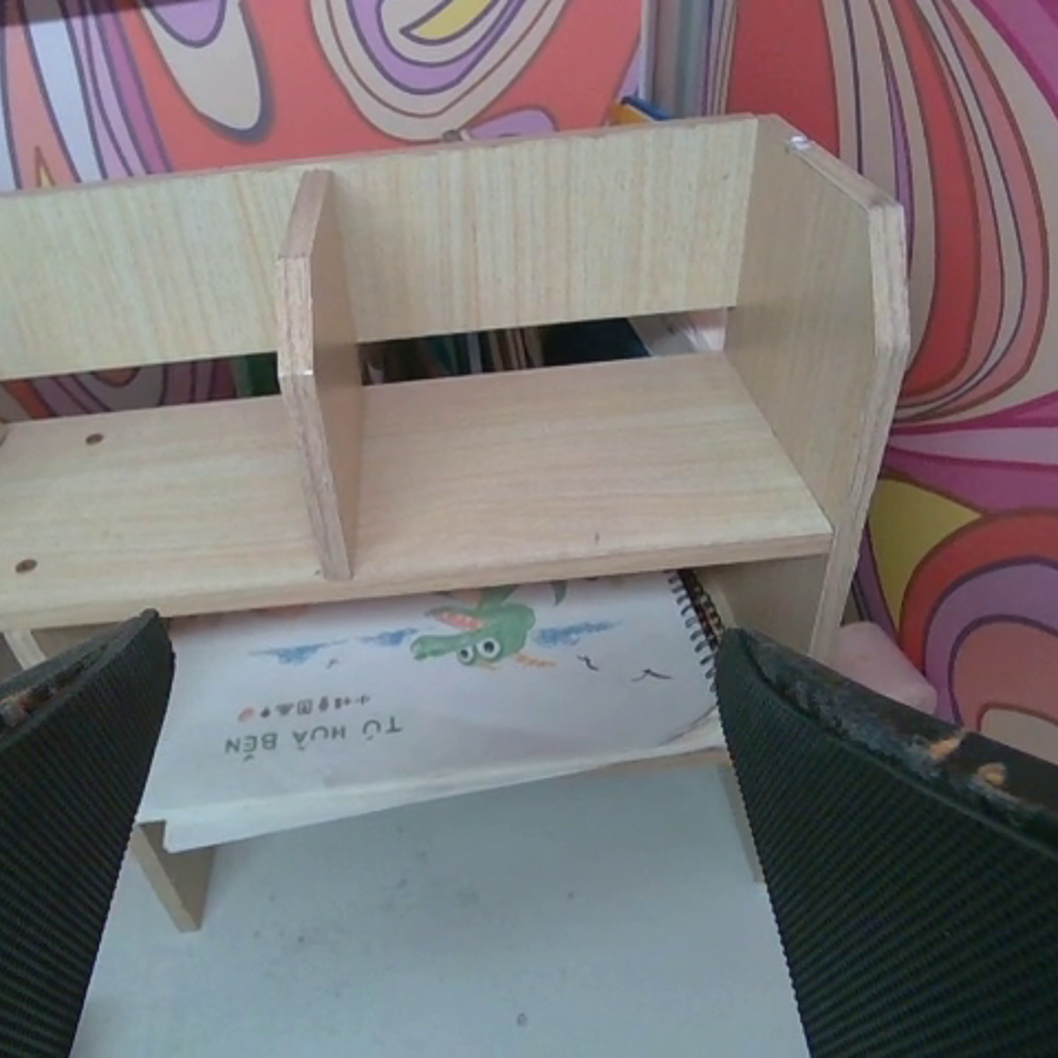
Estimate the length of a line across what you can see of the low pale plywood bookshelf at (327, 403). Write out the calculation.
True span ~ 18.3 cm
Edges: (327, 160), (328, 599)
Span in the image = sqrt((328 - 327)**2 + (599 - 160)**2) = 439 px
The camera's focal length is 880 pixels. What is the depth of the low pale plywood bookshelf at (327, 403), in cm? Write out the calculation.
Distance from the camera = focal length * true span / span in the image = 880 * 18.3 / 439 = 36.7 cm
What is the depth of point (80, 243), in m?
0.378
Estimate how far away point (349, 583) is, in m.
0.329
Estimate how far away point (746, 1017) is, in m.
0.428
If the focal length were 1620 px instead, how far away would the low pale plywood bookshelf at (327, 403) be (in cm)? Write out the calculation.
Distance from the camera = focal length * true span / span in the image = 1620 * 18.3 / 439 = 67.5 cm
